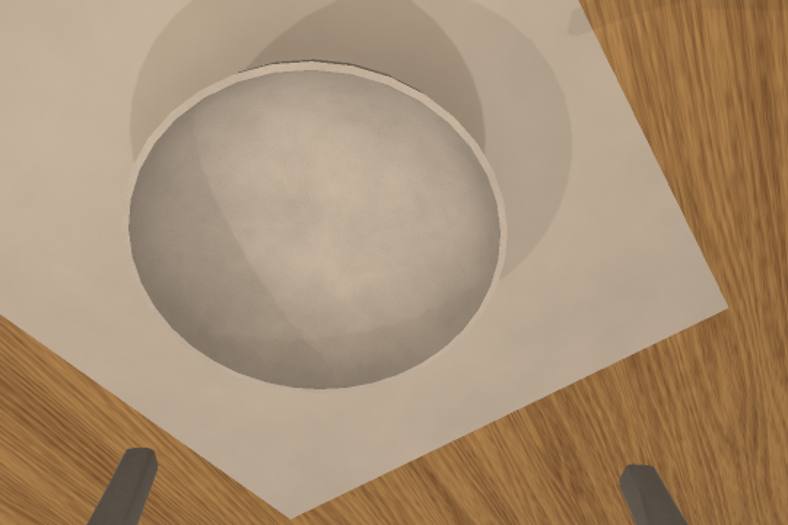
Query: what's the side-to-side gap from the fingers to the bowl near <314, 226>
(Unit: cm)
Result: left by 3.3
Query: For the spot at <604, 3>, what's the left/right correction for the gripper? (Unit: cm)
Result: right by 10.0
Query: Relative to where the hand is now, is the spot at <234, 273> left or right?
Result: left
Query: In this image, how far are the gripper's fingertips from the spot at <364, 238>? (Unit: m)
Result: 0.188
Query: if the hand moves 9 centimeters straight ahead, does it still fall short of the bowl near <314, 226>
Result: yes
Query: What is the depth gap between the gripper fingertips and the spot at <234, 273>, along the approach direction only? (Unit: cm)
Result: 17.0
